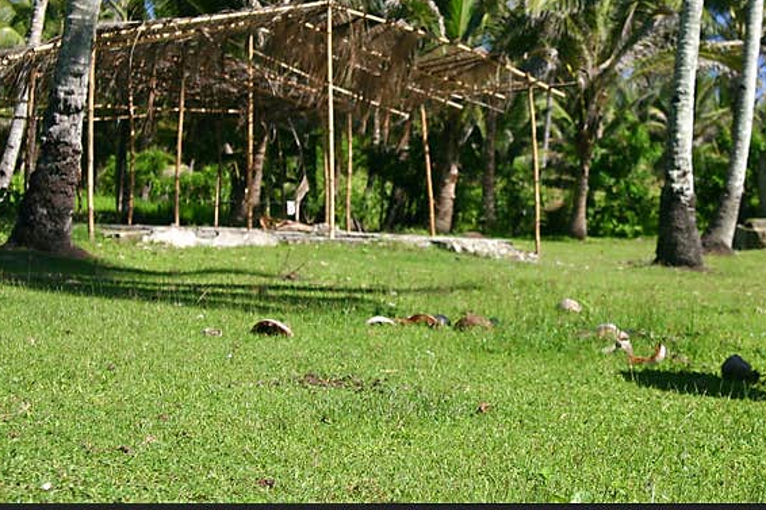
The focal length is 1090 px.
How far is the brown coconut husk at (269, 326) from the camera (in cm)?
829.7
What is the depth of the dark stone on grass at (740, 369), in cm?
739.8
